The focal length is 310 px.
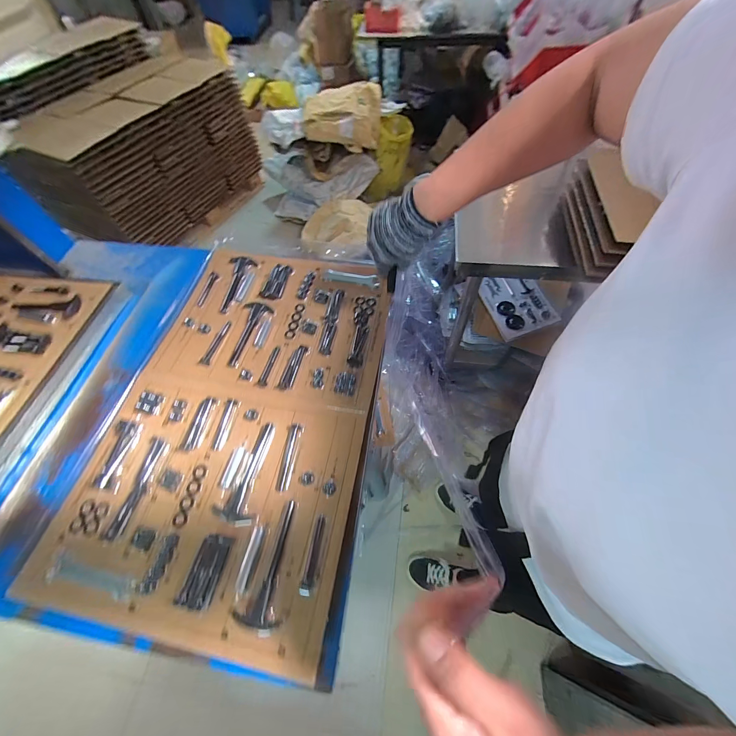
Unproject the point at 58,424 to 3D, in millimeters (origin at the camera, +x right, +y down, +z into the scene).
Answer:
(-528, 97, 529)

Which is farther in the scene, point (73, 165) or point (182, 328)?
point (73, 165)

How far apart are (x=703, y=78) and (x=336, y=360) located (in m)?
0.457

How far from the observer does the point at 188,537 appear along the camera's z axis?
0.405 metres

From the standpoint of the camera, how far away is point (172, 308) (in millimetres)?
610

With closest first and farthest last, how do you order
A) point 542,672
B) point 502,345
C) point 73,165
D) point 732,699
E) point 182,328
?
point 732,699
point 182,328
point 542,672
point 502,345
point 73,165

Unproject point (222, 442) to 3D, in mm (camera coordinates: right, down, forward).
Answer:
(-221, 112, 468)

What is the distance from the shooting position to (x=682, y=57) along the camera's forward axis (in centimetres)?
21.8

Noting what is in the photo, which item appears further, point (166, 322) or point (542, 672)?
point (542, 672)

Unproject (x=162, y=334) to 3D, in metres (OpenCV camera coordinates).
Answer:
(-0.382, -0.063, 0.576)

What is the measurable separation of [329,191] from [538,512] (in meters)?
2.386

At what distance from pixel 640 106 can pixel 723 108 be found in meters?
0.074

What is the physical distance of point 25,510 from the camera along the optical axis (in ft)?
1.492

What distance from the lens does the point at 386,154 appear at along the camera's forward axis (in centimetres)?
226.4

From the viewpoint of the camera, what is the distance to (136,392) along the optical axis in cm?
50.4

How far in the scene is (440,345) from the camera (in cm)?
151.9

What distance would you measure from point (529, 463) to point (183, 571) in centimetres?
43.3

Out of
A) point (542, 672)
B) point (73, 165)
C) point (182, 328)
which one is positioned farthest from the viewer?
point (73, 165)

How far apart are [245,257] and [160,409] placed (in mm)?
332

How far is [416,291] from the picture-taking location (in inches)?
62.26

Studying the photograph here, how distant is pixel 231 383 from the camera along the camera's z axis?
1.668ft

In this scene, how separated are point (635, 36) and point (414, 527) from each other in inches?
54.06

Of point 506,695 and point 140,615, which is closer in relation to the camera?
point 506,695
